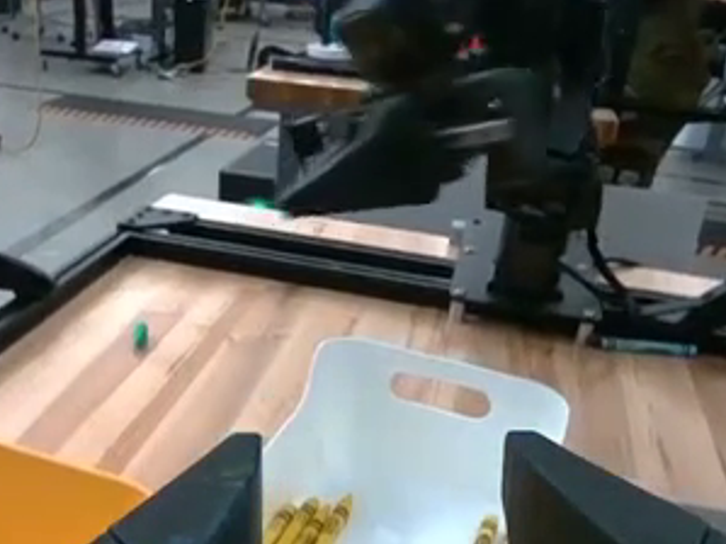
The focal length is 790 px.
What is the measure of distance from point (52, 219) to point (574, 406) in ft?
9.575

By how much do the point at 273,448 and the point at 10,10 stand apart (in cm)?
631.7

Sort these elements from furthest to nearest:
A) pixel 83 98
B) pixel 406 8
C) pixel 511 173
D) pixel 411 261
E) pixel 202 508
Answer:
pixel 83 98, pixel 411 261, pixel 406 8, pixel 511 173, pixel 202 508

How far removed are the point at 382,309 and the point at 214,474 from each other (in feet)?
1.965

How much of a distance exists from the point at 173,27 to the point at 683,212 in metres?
4.702

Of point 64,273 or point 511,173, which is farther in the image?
point 64,273

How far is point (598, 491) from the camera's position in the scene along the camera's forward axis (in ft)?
0.277

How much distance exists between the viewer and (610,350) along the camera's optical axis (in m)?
0.654

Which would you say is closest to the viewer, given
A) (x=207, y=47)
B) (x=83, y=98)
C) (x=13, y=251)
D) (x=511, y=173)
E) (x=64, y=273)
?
(x=511, y=173)

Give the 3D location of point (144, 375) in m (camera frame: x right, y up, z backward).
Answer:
(-0.155, -0.073, -0.547)

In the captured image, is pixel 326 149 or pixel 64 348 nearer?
pixel 326 149

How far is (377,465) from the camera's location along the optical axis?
464 mm

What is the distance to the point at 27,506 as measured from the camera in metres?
0.333

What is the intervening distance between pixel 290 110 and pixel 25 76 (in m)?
4.139

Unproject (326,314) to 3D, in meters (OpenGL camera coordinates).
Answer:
(-0.032, -0.037, -0.664)

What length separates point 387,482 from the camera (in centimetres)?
45.9

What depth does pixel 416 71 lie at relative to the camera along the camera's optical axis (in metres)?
0.441

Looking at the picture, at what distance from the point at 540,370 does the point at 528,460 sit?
0.535 meters

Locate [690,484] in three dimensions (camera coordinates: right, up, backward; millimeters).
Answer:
(206, -134, -495)

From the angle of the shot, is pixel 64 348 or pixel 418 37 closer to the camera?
pixel 418 37

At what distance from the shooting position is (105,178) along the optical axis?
3.640 meters

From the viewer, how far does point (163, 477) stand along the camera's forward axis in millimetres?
446

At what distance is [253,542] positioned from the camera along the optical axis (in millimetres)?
89
